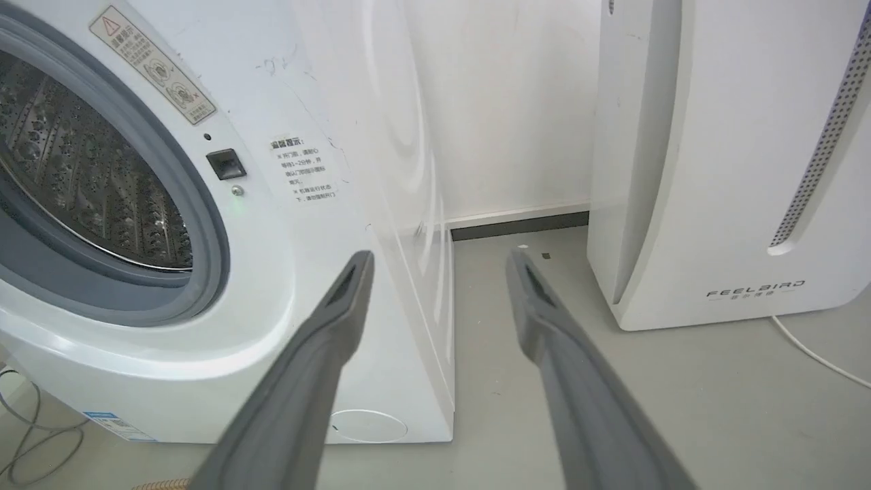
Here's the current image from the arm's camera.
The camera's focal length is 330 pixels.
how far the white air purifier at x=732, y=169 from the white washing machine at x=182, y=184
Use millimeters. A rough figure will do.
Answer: 554 mm
